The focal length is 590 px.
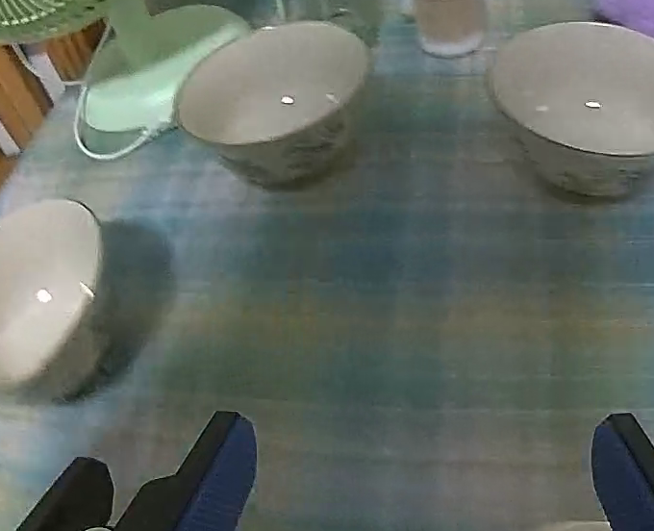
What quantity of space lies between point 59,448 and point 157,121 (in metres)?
0.259

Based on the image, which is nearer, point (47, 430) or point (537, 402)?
point (537, 402)

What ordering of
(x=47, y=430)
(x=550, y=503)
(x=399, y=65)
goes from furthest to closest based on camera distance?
(x=399, y=65) > (x=47, y=430) > (x=550, y=503)

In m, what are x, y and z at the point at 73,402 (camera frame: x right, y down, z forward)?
(-0.154, 0.080, 0.327)

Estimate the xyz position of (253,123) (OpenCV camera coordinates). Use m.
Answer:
(-0.051, -0.095, 0.392)

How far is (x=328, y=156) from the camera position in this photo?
35.0 centimetres

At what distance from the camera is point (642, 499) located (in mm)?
81

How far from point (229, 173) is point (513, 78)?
20.2 centimetres

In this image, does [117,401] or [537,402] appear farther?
[117,401]

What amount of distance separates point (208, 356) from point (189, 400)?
27 mm

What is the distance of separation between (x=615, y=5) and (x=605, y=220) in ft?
0.608

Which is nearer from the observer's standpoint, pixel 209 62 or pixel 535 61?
pixel 535 61

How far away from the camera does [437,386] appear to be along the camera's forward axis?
28.5 centimetres

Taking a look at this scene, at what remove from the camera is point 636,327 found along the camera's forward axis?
0.276 metres

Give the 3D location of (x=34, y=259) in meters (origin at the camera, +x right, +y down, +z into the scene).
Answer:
(-0.181, -0.004, 0.333)

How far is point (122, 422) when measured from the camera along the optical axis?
31.2 cm

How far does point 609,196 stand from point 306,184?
0.633 ft

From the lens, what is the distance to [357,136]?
404mm

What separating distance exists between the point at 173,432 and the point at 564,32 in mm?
326

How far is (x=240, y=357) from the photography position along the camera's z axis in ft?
1.050

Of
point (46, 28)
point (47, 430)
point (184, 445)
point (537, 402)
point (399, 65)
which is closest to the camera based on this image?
point (537, 402)

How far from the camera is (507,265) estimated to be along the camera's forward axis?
317mm

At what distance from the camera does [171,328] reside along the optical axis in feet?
1.121
